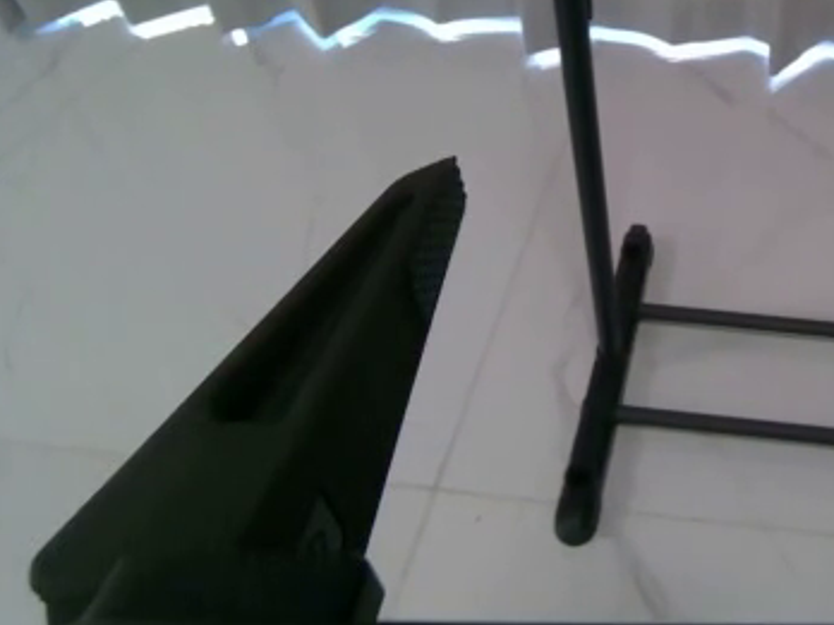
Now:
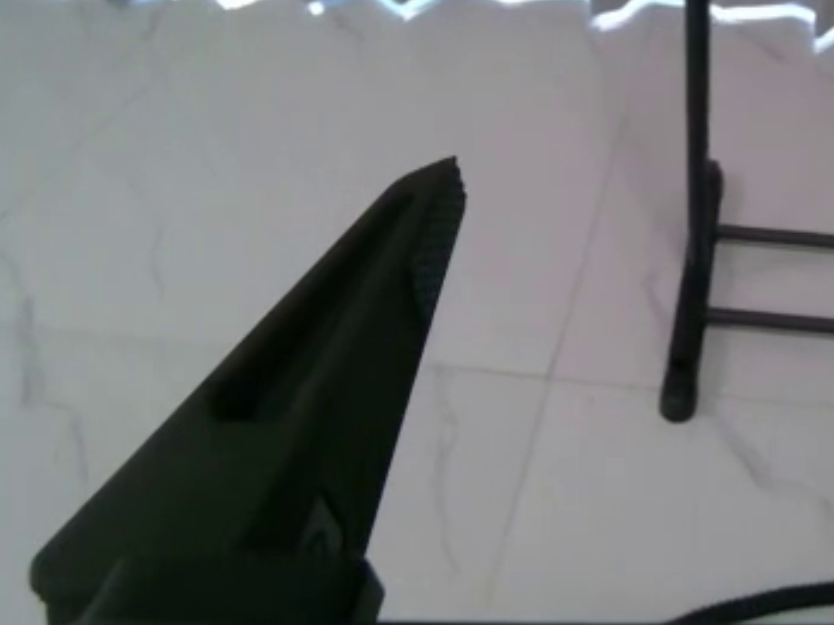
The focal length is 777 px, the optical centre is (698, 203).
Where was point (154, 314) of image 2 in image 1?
[3, 408]
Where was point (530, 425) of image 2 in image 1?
[409, 547]
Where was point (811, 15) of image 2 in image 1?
[765, 50]
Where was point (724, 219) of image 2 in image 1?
[650, 295]
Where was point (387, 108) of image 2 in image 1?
[295, 159]
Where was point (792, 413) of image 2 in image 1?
[705, 534]
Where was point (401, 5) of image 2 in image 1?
[325, 39]
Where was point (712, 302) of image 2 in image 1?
[626, 398]
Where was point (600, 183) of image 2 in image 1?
[518, 248]
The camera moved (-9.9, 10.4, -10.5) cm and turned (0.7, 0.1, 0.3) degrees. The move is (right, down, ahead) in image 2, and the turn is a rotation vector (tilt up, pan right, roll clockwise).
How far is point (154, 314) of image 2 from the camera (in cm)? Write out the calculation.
In image 1: (3, 408)
Lens distortion: too large to triangulate
Depth ≈ 95.4 cm
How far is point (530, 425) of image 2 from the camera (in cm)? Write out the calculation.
In image 1: (409, 547)
Lens distortion: small
With the camera's turn undone = (409, 547) rotated by (-0.7, -0.1, -0.3) degrees = (408, 560)
Disparity in y = 560 − 425 = 135 px
Pixels from centre = 560 − 203 = 357 px
Depth = (focal length × move down − pixels from centre × move ahead) ÷ disparity = (777 × 10.4 − 357 × (-10.5)) ÷ 135 = (8080.8 − (-3748.5)) ÷ 135 = 11829.3 ÷ 135 = 87.6 cm
